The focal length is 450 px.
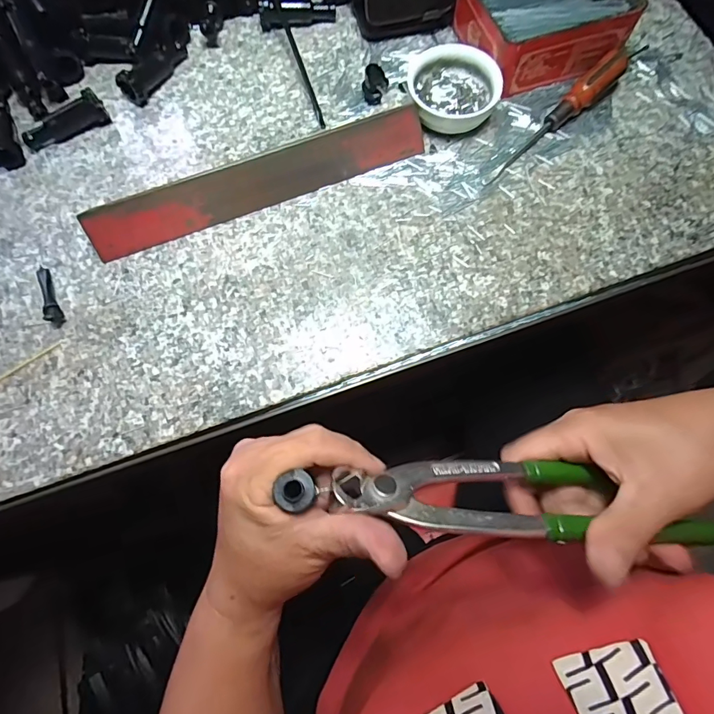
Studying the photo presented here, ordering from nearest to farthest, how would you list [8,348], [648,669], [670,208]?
[648,669] → [8,348] → [670,208]

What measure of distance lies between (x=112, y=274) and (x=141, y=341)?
60 millimetres

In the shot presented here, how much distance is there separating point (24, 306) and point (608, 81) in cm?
47.6

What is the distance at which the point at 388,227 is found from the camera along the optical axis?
34.3cm

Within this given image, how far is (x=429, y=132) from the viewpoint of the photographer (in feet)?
1.211

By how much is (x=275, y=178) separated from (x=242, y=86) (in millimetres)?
113

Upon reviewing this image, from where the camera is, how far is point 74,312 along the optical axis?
1.060 ft

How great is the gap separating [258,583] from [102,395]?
6.90 inches

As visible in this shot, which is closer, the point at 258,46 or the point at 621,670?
the point at 621,670

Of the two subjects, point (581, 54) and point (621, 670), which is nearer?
point (621, 670)

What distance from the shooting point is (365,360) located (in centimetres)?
31.0

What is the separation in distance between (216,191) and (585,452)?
0.300 metres

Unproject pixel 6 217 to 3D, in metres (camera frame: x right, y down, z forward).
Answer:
(-0.272, -0.108, 0.350)

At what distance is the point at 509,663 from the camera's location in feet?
0.701

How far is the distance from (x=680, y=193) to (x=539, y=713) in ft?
1.200

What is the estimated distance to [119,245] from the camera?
12.92 inches

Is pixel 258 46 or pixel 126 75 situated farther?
pixel 258 46

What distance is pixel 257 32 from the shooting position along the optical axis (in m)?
0.407

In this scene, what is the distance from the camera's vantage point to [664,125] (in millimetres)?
373

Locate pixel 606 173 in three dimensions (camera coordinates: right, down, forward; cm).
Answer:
(19.8, -14.6, 35.8)

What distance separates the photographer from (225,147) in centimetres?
36.9

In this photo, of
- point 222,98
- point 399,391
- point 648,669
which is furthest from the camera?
point 399,391

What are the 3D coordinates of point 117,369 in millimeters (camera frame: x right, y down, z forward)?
(-164, 9, 310)
